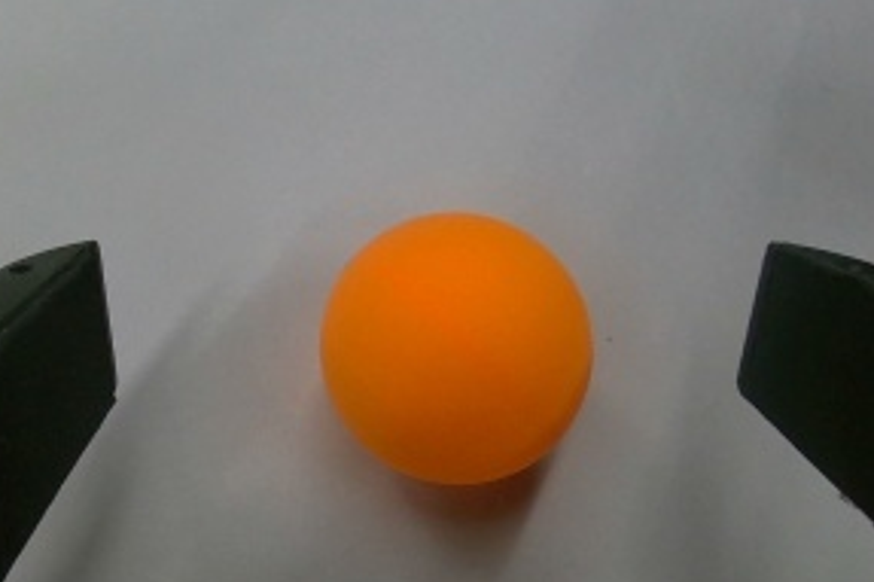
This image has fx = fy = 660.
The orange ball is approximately 0.04m in width.
